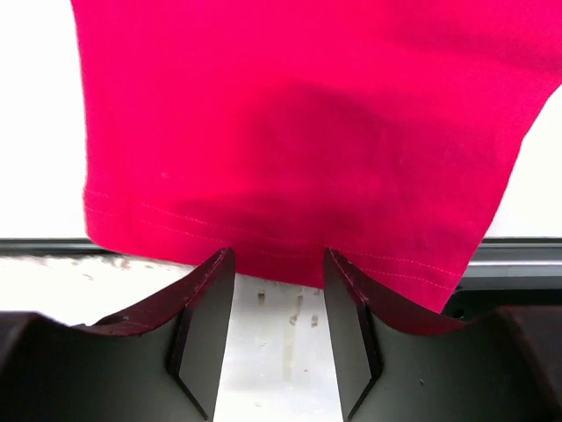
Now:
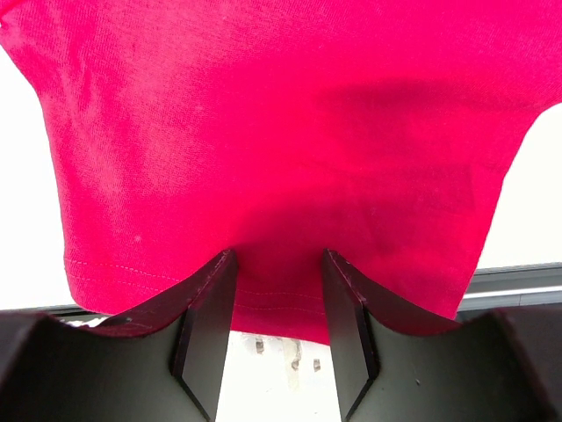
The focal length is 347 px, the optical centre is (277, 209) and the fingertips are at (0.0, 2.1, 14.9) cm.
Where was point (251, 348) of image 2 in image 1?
[253, 302]
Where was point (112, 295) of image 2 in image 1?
[131, 234]
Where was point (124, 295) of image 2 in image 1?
[142, 235]
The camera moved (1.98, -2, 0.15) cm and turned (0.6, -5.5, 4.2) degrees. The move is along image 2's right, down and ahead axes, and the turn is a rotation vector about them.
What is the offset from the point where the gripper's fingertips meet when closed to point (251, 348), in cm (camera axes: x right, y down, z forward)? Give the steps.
Match in image 1: (253, 302)
Lens distortion: small
With the camera's turn undone = (253, 302) rotated by (-0.6, 5.5, -4.2) degrees = (293, 306)
Disparity in x = 293 − 251 = 42 px
Pixels from centre = 293 − 277 = 16 px
Depth = (focal length × move right − pixels from centre × move ahead) / disparity = (347 × 1.98 − 16 × 0.15) / 42 = (687.06 − 2.4) / 42 = 684.66 / 42 = 16.3 cm
Right of the camera = (x − centre x) × depth / focal length = (251 − 277) × 16.3 / 347 = -1.2 cm
Down from the camera = (y − centre y) × depth / focal length = (348 − 209) × 16.3 / 347 = 6.5 cm
From the fingertips = (right, down, depth) − fingertips = (-1.2, 6.5, 16.3) − (0.0, 2.1, 14.9) = (-1.2, 4.4, 1.4) cm
Is that point where the fingertips would close? no
